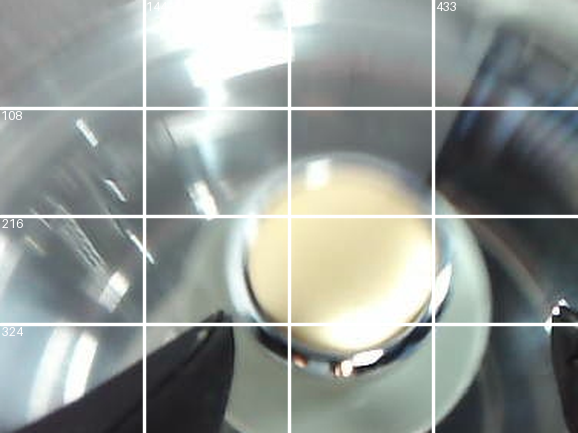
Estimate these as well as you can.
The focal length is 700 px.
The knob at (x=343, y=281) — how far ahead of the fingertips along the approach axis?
1.1 cm

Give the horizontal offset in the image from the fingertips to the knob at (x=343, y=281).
left: 1.0 cm

